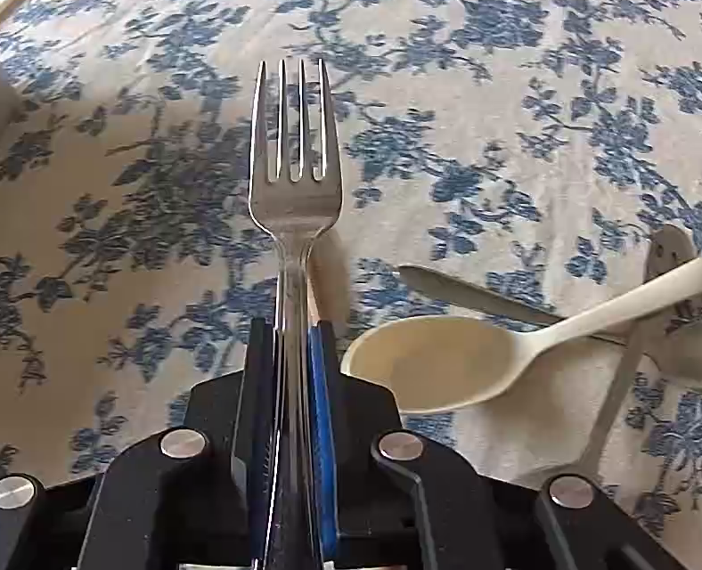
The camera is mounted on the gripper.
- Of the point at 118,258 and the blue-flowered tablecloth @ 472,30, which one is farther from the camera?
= blue-flowered tablecloth @ 472,30
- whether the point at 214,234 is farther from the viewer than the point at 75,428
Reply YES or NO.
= YES.
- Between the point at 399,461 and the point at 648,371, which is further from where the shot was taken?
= point at 648,371
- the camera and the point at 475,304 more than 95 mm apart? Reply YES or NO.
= YES.
